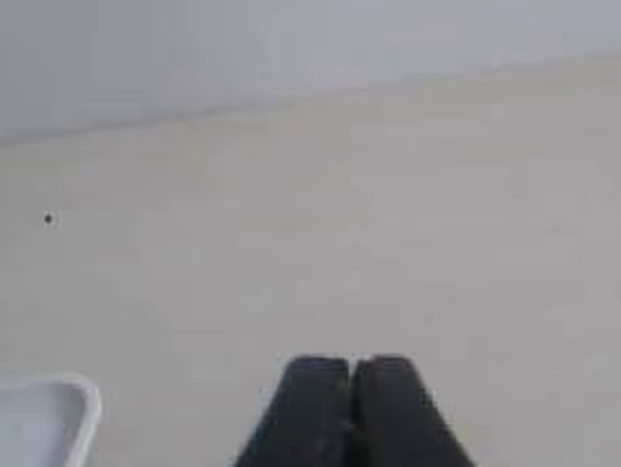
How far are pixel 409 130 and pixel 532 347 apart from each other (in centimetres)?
20.3

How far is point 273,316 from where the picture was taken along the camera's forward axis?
489mm

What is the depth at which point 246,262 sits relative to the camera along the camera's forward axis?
529 mm

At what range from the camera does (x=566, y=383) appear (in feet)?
1.368

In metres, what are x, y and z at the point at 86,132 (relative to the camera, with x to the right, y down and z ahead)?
(-0.140, -0.063, 0.688)

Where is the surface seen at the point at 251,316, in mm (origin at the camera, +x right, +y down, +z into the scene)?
(-26, 36, 493)

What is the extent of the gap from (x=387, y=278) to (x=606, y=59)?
0.230 meters

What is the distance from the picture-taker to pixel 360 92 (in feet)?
2.167

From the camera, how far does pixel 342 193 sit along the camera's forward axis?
566 mm

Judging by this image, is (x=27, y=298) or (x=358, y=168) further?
(x=358, y=168)

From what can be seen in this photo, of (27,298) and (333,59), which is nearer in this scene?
(27,298)

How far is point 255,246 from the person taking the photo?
0.541m

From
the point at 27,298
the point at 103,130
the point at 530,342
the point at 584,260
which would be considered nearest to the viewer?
the point at 530,342

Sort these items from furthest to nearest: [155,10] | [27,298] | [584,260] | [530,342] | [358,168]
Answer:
[155,10] → [358,168] → [27,298] → [584,260] → [530,342]

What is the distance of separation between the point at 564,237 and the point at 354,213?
10.8 centimetres

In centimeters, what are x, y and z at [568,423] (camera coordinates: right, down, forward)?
(9.2, 6.7, 40.0)

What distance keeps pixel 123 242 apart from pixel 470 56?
23.3 centimetres

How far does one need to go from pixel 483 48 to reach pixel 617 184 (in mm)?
156

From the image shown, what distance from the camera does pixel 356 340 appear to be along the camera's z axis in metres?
0.464

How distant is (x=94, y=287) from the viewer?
0.541 meters

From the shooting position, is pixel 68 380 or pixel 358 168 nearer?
pixel 68 380

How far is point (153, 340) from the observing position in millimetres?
494

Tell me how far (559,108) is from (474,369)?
0.703 ft
